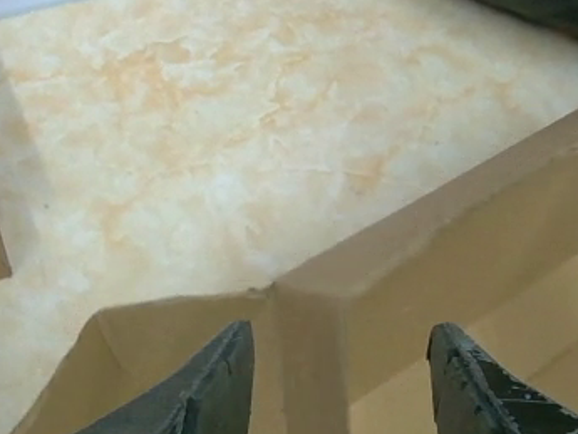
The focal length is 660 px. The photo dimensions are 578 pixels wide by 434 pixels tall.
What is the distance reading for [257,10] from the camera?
0.601 meters

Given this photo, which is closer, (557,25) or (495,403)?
(495,403)

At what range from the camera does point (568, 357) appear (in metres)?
0.449

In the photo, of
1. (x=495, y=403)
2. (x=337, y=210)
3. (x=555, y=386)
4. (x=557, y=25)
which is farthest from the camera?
(x=557, y=25)

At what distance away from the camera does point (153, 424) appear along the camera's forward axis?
0.292 ft

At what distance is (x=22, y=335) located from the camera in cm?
44.0

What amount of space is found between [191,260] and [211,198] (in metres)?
0.054

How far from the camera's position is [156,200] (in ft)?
1.635

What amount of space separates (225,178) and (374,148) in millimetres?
124

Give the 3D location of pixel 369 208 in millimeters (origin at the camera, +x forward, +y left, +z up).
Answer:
(508, -63, 6)

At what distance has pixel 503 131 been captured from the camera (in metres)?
0.557

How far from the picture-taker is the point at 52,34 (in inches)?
22.39

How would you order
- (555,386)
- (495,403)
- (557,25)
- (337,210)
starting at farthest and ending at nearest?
1. (557,25)
2. (337,210)
3. (555,386)
4. (495,403)

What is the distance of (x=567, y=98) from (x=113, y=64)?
39.8cm

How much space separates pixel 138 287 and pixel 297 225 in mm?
123

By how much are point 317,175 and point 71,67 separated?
8.64 inches

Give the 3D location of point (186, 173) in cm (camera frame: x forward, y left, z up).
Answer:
(51.1, 7.7, 3.3)

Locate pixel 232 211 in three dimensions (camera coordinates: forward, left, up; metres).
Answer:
(0.498, 0.042, 0.003)

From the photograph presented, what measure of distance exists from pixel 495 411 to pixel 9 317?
41.8 centimetres

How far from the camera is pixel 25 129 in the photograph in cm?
52.0

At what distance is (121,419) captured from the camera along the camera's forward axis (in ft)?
0.305
